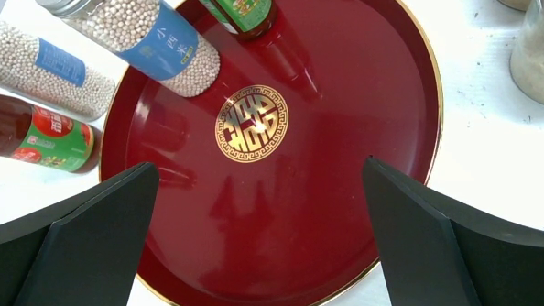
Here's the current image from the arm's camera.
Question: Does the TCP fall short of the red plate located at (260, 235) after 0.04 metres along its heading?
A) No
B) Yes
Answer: A) No

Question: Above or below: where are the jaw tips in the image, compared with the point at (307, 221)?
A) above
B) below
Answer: A) above

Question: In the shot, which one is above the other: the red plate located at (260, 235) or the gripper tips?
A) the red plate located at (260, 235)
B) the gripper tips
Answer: B) the gripper tips

